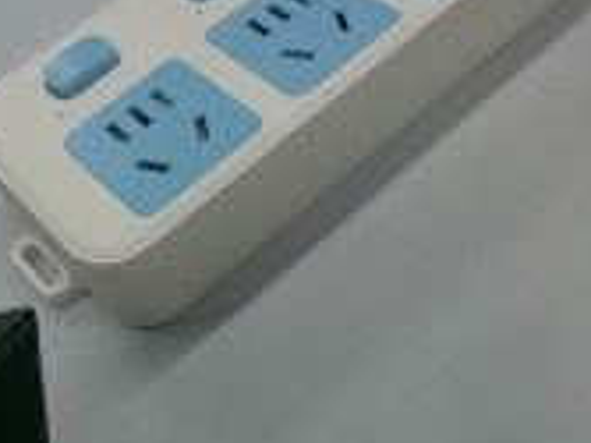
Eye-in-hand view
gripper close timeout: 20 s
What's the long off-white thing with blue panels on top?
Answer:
a power strip
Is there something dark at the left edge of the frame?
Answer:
yes, near the lower left corner
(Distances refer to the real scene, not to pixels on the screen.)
how far apart the spot at pixel 299,147 and the spot at pixel 178,175
Round it.
Answer:
Approximately 1 in
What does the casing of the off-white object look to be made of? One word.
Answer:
Plastic
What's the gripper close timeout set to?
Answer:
The gripper close timeout is set to 20 s.
